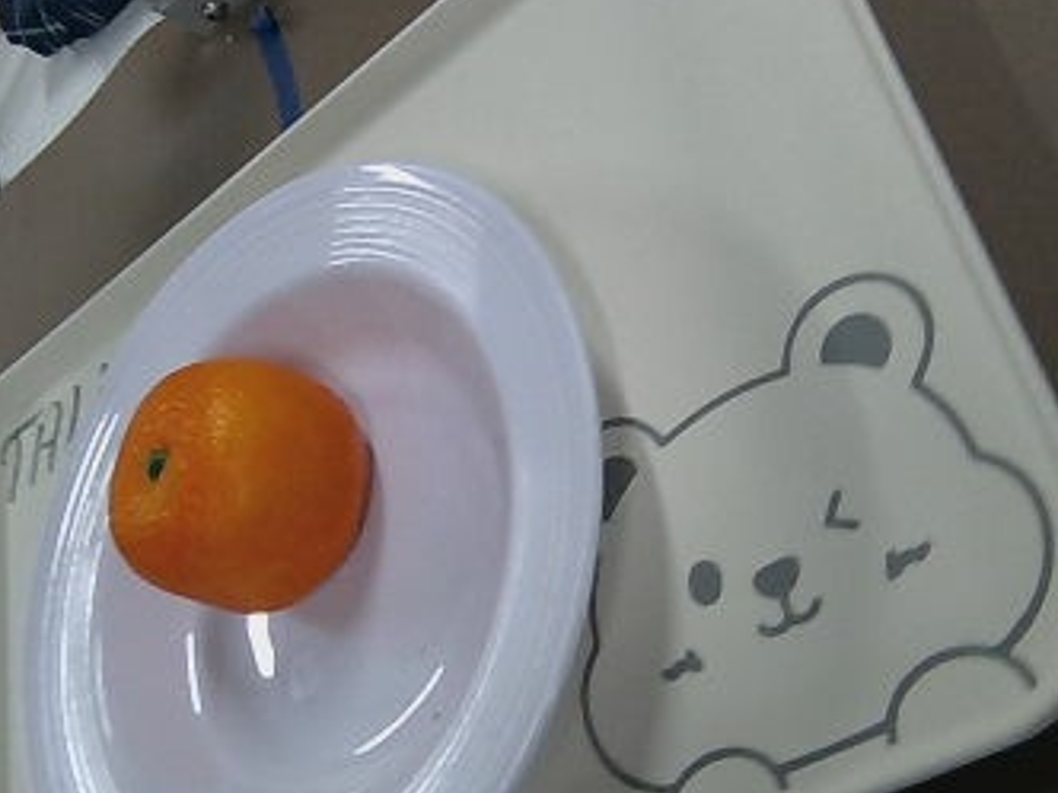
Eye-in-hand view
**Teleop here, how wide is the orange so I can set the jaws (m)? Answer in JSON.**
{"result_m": 0.068}

